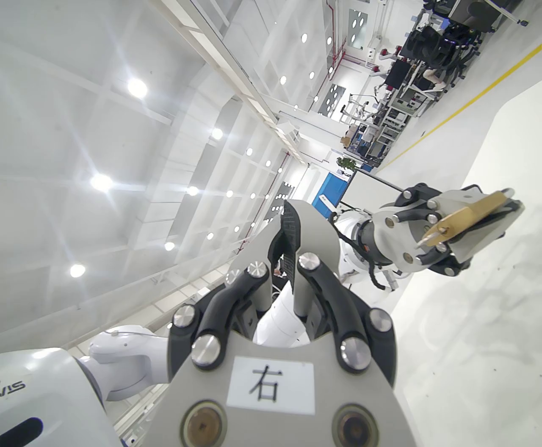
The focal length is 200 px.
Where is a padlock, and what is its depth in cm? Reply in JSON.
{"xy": [469, 215], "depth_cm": 12.0}
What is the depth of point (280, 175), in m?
7.197
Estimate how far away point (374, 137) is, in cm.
544.4
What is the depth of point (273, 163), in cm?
682.4
